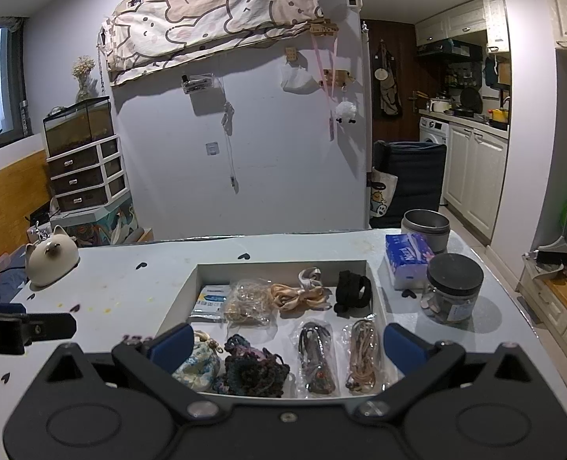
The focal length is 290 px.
What's the depth of the black-lidded jar at pixel (454,289) in this frame? Report lengths in metres.
=> 0.375 m
Check whether the spot at (383,310) lies at a greater depth than the tissue pack at pixel (409,260). Return a boolean.
=> false
Could you estimate how far the shallow white box at pixel (183,291) is from the camera? Report lengths in metres.
=> 0.483 m
